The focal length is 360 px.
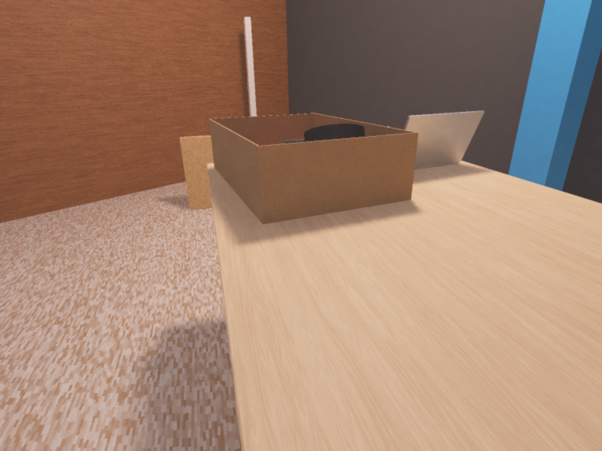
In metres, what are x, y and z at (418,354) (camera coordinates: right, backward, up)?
(0.135, -0.410, -0.148)

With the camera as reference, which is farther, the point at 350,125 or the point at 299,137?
the point at 299,137

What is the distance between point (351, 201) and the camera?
0.85 meters

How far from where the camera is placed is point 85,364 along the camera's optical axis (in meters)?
1.29

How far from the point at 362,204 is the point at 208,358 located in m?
0.85

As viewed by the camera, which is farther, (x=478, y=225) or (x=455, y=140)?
(x=455, y=140)

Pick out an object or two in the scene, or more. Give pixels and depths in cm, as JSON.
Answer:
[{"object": "laptop", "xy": [442, 137], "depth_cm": 116.8}]

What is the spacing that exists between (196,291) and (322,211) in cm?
111.5

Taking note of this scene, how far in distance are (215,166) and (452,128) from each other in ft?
2.66

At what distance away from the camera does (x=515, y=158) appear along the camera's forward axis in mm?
2369

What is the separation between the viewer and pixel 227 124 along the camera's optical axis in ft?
4.12

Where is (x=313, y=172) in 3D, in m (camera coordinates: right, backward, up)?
(0.027, -0.786, 0.117)

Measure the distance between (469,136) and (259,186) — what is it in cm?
84.2

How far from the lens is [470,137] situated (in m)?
1.23

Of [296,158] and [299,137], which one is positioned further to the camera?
[299,137]

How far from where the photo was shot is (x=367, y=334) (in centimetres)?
44.2

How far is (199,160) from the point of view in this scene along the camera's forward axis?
268.7 cm

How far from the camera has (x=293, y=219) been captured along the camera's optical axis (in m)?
0.81
